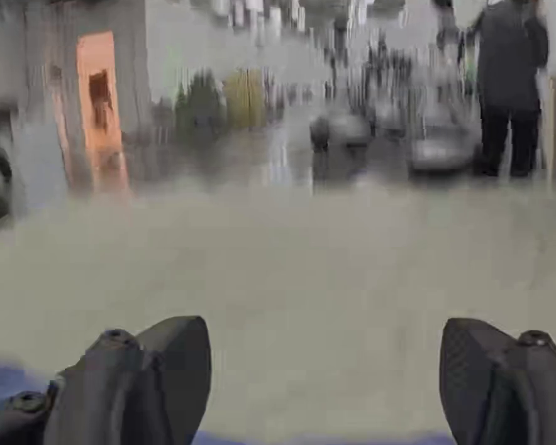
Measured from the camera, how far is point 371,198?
1.16 meters

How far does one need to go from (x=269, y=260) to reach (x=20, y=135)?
2715 millimetres

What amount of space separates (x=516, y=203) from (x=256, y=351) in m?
0.90

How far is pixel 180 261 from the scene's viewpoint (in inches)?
32.56

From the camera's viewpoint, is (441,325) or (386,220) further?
(386,220)

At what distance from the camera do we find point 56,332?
559mm

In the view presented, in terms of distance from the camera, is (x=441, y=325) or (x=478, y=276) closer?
(x=441, y=325)

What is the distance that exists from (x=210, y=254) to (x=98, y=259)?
0.30 meters

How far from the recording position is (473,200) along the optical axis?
3.346ft

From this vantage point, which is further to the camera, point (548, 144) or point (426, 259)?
point (548, 144)

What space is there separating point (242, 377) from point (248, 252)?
1.351ft

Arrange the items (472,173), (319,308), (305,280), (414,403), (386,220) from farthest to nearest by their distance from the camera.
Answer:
1. (472,173)
2. (386,220)
3. (305,280)
4. (319,308)
5. (414,403)

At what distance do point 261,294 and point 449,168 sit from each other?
2.19 metres

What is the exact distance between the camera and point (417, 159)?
2.45 meters

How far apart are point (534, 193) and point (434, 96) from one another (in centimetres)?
170.8

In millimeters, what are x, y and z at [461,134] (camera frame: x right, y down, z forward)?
(1415, -654, 2439)

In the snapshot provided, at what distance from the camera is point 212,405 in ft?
1.36

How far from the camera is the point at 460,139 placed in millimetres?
2459

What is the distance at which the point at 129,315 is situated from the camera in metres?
0.61

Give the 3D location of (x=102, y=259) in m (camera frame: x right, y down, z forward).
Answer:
(-0.451, 0.106, 0.859)

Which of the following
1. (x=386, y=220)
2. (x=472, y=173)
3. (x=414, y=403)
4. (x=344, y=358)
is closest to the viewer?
(x=414, y=403)

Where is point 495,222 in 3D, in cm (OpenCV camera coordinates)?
(56.7, 1.6, 82.0)

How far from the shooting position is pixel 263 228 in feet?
3.27
